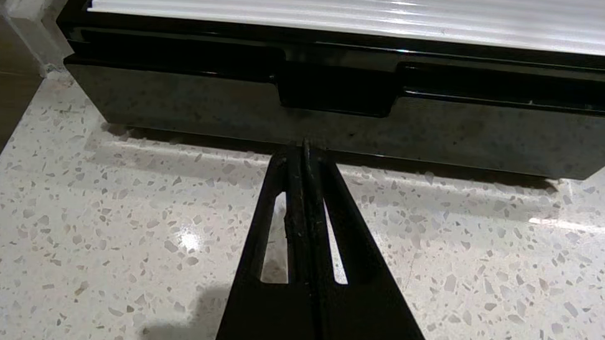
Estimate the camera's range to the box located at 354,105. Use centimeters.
15.7 centimeters.
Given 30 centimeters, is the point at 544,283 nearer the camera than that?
Yep.
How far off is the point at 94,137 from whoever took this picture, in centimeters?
20.0 centimeters.
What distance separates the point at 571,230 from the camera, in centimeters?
18.4 centimeters.
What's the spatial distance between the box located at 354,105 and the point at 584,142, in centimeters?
8.4 centimeters.
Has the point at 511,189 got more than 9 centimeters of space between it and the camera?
Yep.
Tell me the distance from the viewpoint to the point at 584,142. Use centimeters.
15.7 centimeters.
